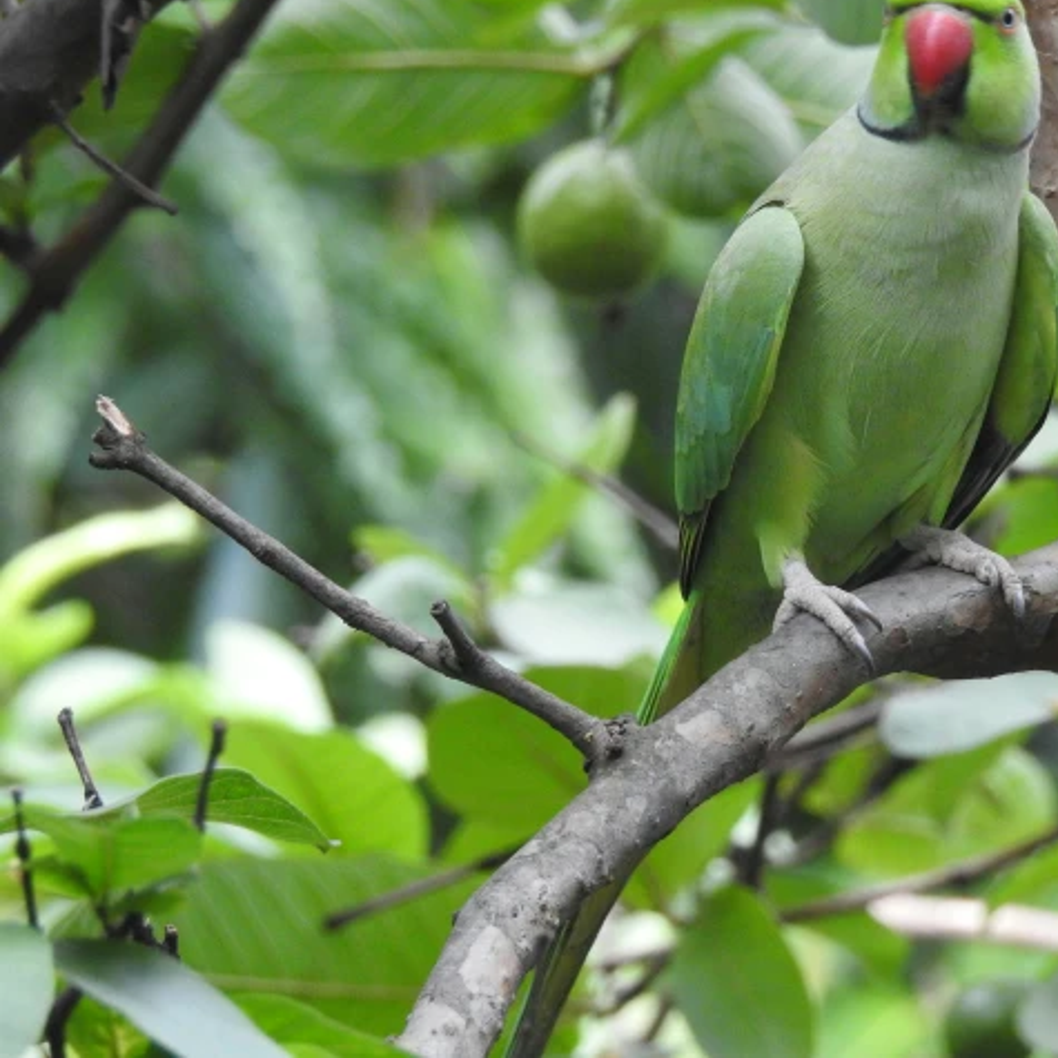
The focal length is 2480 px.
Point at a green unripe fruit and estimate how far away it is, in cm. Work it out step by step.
Pixel: (591, 221)
Edges: (551, 157), (633, 288)
Span in pixels = sqrt((633 - 551)^2 + (288 - 157)^2) = 155 px
True span ≈ 4.9 cm
Distance from the camera = focal length * true span / span in pixels = 2480 * 4.9 / 155 = 78.4 cm
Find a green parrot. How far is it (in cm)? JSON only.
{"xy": [863, 355], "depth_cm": 62.2}
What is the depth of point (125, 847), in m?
0.413
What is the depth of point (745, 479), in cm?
65.2
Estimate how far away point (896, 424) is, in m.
0.627
